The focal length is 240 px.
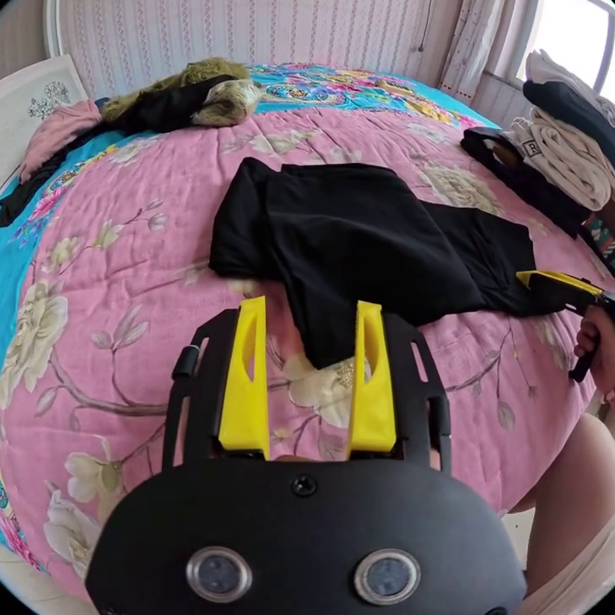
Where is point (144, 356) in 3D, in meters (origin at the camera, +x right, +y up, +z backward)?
(-0.150, -0.046, -0.187)

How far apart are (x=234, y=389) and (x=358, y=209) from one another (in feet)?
0.896

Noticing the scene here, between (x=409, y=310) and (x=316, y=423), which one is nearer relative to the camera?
(x=316, y=423)

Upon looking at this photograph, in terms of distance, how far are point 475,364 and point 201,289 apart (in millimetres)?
301

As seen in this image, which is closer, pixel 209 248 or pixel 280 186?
pixel 209 248

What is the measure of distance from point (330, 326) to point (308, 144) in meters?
0.399

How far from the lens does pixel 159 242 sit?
0.870 feet

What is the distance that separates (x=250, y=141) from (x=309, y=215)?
0.292 m

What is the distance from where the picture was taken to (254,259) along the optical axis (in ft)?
0.780

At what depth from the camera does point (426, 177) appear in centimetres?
40.3

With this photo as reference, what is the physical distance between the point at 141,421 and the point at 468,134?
915 mm

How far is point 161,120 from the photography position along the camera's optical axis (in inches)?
17.53

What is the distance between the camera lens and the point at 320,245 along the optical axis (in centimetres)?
23.9

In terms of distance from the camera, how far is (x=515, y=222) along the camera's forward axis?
0.356m

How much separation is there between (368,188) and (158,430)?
36.8cm

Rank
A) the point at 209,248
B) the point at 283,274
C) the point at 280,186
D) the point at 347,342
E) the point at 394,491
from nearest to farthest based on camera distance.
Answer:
the point at 394,491 → the point at 347,342 → the point at 283,274 → the point at 209,248 → the point at 280,186

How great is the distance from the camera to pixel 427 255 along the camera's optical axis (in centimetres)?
22.4

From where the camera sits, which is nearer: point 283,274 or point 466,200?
point 283,274

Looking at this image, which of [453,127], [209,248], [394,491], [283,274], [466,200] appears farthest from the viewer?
[453,127]

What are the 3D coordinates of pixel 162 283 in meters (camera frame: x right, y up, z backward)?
(-0.163, 0.026, -0.238)

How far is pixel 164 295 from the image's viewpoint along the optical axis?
0.228 m

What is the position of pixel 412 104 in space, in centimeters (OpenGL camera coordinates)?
(43.7, 85.3, -71.5)

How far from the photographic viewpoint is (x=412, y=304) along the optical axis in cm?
22.1
